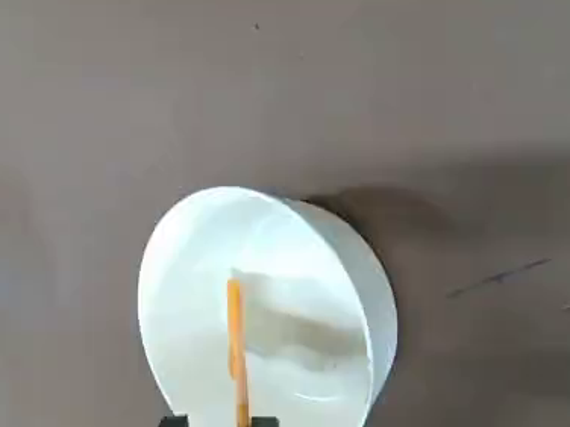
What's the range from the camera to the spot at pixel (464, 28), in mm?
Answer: Somewhere near 210 mm.
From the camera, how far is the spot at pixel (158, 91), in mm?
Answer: Looks like 301 mm.
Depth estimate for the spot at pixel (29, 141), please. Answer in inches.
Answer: Close to 15 in.
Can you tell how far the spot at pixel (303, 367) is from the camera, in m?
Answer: The camera is 0.26 m from the spot at pixel (303, 367).
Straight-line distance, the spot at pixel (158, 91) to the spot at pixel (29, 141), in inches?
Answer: roughly 5 in
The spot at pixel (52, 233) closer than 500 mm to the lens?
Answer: yes
